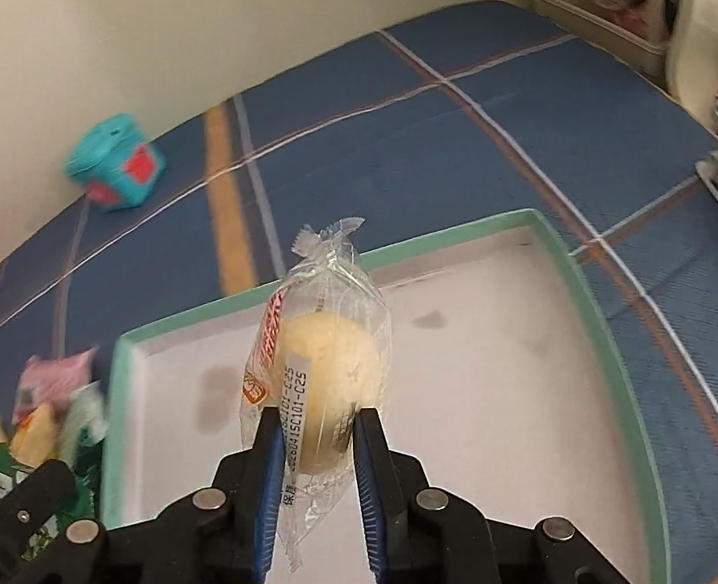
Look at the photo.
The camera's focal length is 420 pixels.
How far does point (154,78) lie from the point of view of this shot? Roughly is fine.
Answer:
42 centimetres
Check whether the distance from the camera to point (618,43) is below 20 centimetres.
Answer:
no
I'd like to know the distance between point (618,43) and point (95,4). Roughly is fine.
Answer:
60 centimetres
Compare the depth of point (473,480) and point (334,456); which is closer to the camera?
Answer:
point (334,456)
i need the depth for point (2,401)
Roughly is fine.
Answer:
31 centimetres
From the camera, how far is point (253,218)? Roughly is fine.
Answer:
33 centimetres
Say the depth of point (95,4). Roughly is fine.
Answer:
32 centimetres
